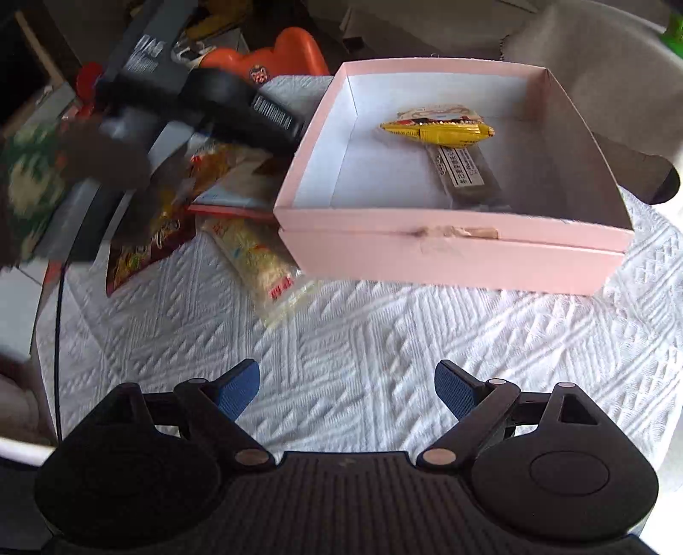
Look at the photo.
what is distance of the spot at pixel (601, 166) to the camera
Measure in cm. 13.4
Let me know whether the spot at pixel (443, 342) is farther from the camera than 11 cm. Yes.
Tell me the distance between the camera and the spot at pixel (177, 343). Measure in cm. 21.9
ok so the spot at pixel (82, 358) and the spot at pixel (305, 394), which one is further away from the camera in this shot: spot at pixel (82, 358)
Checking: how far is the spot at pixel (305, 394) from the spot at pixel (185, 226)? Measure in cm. 19.2
